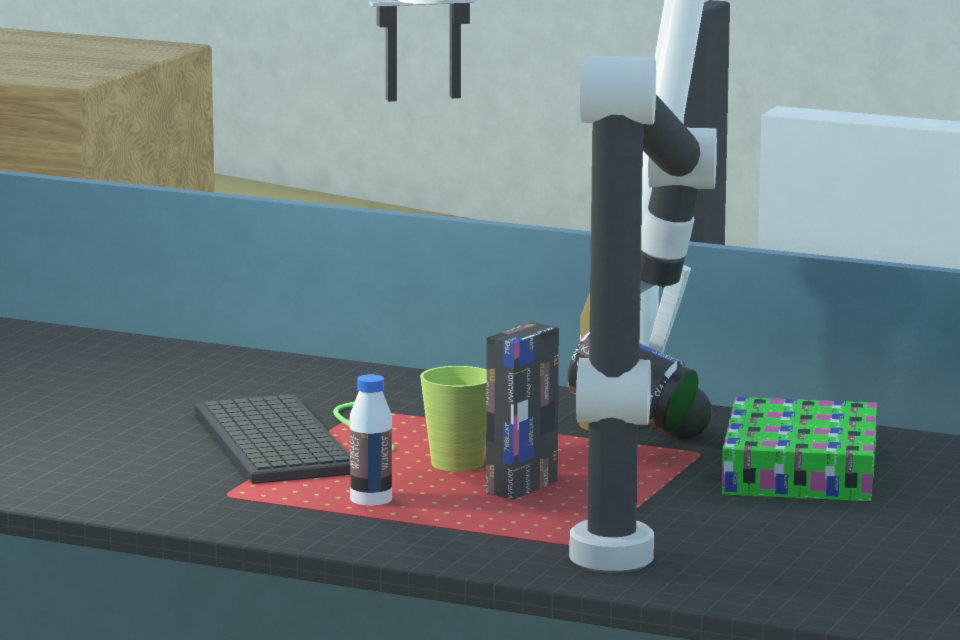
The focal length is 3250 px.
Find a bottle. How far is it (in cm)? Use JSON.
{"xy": [370, 444], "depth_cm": 369.0}
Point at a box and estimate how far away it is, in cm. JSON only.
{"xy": [522, 410], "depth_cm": 371.5}
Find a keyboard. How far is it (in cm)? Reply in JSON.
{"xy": [274, 438], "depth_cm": 390.1}
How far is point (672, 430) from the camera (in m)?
3.85
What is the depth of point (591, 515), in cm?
350.5
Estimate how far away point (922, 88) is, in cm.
727.6
